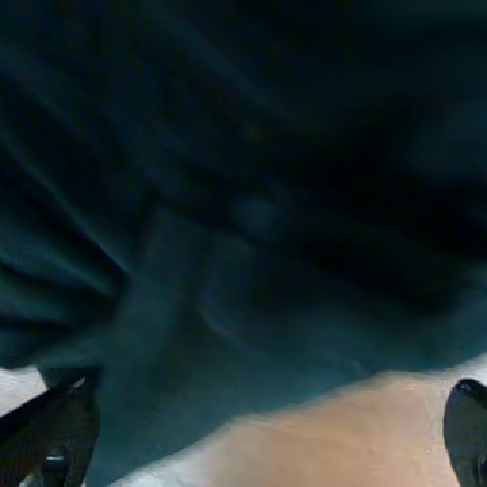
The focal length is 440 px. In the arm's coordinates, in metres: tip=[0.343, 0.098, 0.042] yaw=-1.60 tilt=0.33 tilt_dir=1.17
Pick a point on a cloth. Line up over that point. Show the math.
Cloth: pixel (226, 203)
Spot straight below the gripper: (313, 311)
Error right in the picture ≈ -0.031 m
Error up in the picture ≈ 0.031 m
Picture right, in the arm's axes = (cos(yaw), sin(yaw)) = (cos(-1.60), sin(-1.60)) = (-0.029, -1.000)
Picture up, in the arm's axes = (-sin(yaw), cos(yaw)) = (1.000, -0.029)
Move = error right × picture right + error up × picture up = -0.031 × (-0.029, -1.000) + 0.031 × (1.000, -0.029) = (0.032, 0.030) m
New position = tip + move = (0.343, 0.098) + (0.032, 0.030) = (0.375, 0.128) m
Distance to move = √(0.032² + 0.030²) = 0.044 m
Lined up to begin with (within 0.02 m)? 0.044 ≥ 0.02, so no
